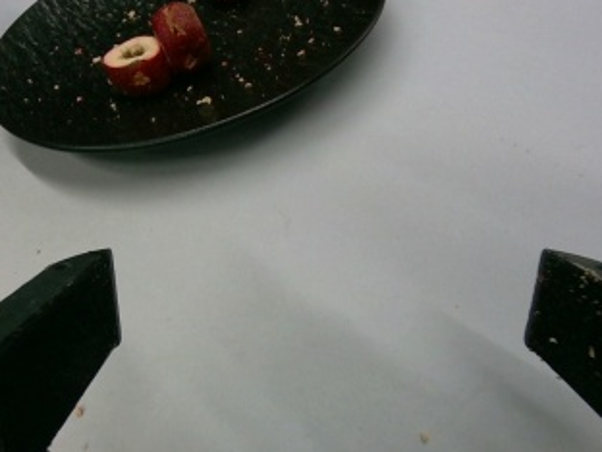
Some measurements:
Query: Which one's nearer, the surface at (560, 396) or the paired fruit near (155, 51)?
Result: the surface at (560, 396)
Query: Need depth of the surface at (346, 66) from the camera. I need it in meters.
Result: approx. 0.203 m
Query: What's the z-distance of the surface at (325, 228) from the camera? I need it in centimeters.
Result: approx. 14.9 cm
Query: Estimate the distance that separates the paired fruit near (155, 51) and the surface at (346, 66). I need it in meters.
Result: approx. 0.089 m
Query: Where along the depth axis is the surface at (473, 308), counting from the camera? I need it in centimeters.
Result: approx. 12.5 cm
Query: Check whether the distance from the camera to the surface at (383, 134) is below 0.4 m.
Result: yes
